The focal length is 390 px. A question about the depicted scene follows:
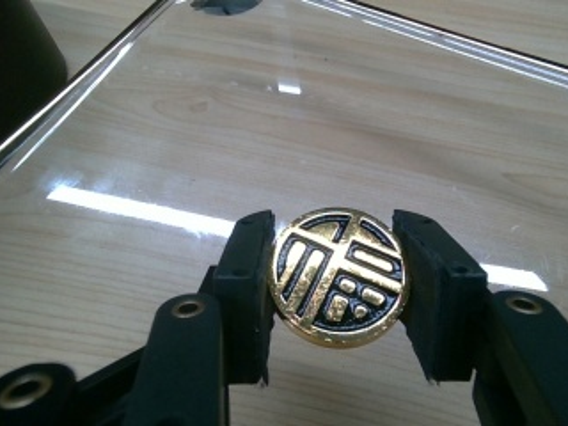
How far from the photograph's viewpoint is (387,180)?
0.18 m

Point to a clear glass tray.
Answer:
(192, 114)

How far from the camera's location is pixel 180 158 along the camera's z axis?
18.7 centimetres

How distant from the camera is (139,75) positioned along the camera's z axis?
212mm

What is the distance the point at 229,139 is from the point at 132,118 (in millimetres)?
52

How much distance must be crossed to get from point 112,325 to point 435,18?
0.815ft

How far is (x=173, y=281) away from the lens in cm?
15.9

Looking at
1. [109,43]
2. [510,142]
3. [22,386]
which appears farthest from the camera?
[109,43]

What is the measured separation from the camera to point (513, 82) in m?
0.21

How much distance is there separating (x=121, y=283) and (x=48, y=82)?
111 millimetres

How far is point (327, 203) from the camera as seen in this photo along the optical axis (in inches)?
6.95

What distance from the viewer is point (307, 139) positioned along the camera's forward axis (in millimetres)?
193

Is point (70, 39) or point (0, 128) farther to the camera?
point (70, 39)

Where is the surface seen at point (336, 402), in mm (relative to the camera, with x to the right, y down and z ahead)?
(19, 69, 139)

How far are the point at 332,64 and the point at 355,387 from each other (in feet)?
0.55

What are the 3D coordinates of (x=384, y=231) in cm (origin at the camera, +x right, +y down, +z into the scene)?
(2.3, 0.4, 8.8)

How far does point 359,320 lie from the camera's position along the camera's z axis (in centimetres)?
8.0

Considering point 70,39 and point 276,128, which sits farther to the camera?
point 70,39
